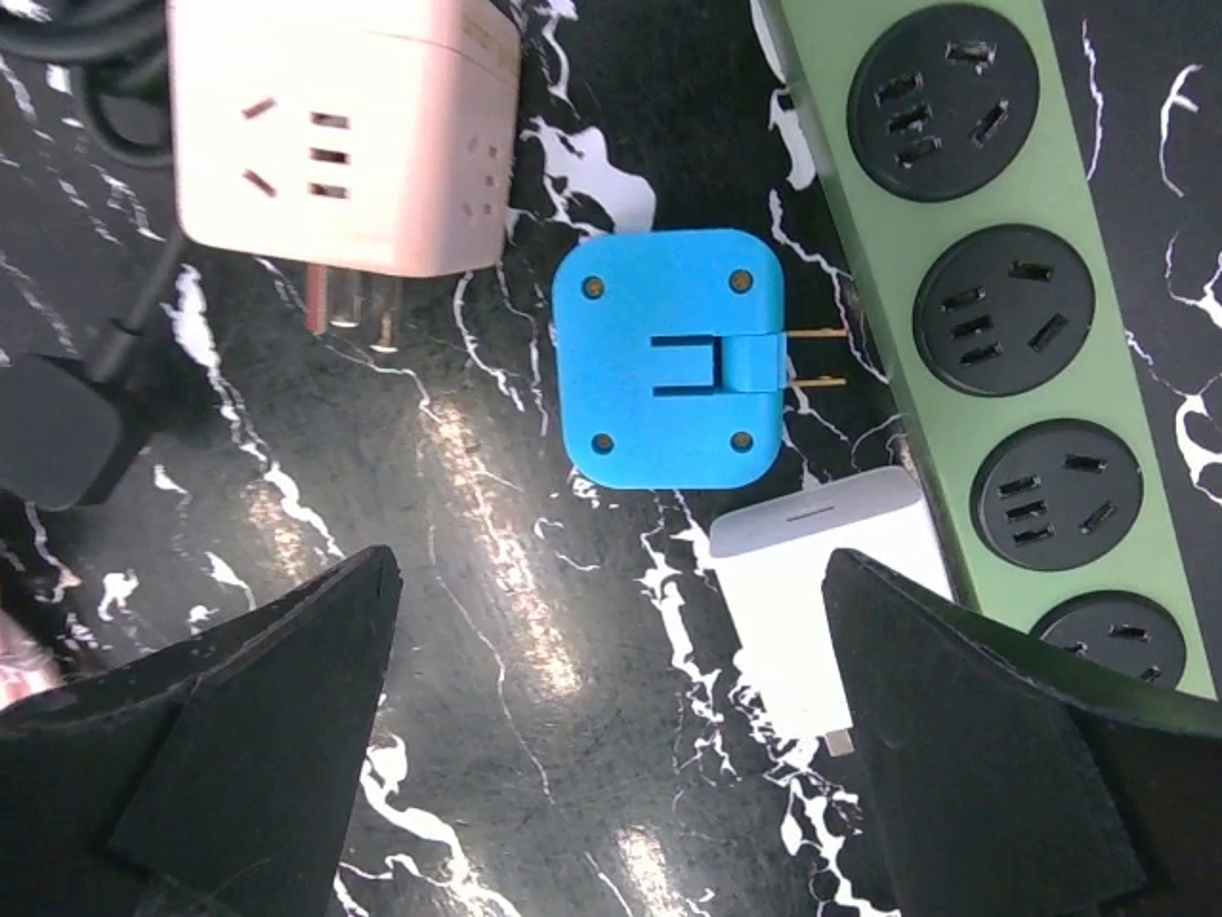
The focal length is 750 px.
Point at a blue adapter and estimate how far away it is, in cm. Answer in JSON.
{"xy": [673, 363], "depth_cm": 18.6}
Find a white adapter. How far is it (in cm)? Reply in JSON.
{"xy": [346, 128], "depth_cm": 14.0}
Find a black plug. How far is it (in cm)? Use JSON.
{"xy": [73, 428], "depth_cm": 19.4}
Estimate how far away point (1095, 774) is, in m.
0.066
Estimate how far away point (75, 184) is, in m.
0.210
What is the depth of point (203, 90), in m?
0.142
